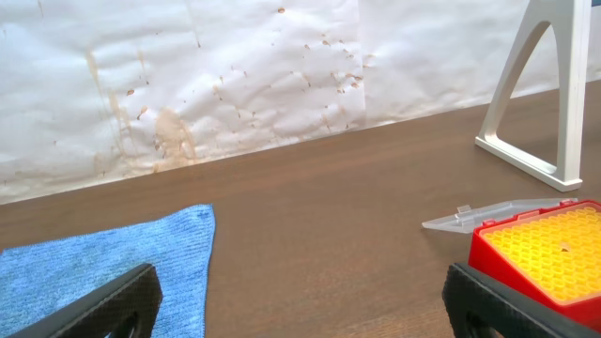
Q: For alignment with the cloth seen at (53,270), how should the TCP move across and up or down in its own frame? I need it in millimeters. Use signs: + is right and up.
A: (-313, -205)
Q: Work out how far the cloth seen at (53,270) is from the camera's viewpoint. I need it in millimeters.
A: 375
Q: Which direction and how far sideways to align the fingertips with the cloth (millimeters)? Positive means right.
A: -313
